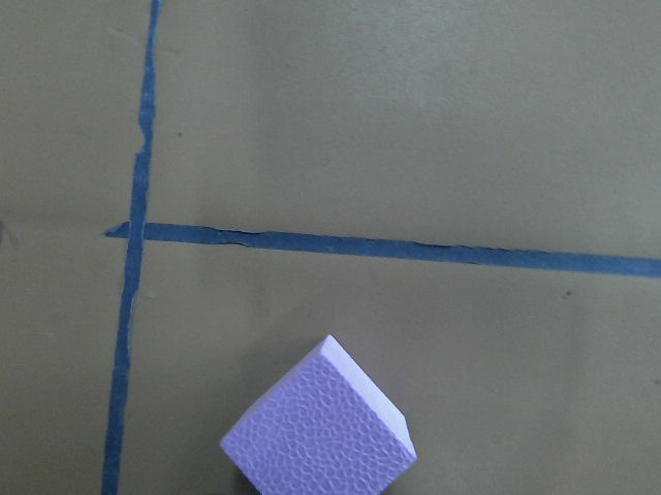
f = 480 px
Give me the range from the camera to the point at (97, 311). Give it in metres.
0.273 metres

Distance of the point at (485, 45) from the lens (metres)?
0.268 metres

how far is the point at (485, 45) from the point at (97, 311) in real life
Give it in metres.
0.267 metres

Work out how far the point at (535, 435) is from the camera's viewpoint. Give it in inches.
10.1 inches

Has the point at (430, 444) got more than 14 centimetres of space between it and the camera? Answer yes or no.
yes

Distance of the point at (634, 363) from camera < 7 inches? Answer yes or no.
no

